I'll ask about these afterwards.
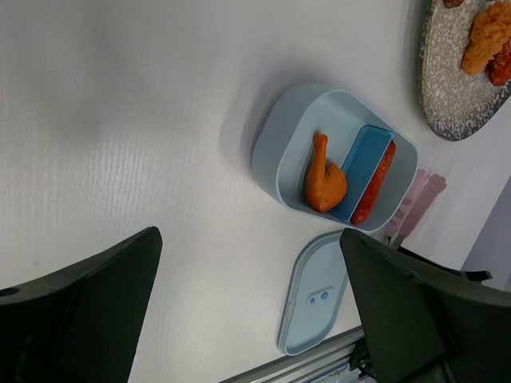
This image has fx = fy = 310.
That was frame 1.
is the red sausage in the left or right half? Right.
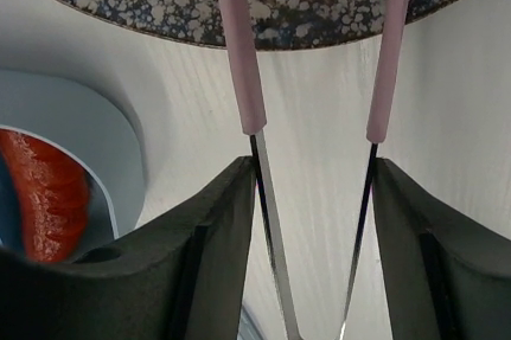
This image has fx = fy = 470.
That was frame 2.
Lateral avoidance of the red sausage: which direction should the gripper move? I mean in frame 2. Right.
